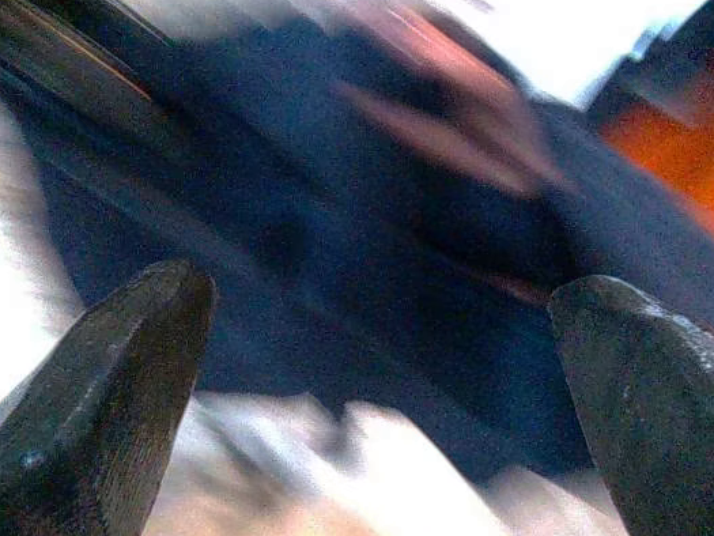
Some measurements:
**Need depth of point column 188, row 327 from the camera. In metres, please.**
0.087 m

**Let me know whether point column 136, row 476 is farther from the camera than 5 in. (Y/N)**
N

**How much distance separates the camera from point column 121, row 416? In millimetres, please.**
64 mm

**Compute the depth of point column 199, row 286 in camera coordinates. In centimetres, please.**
9.2 cm

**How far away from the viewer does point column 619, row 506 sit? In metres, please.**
0.083 m

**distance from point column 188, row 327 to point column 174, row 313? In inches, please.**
0.3 in

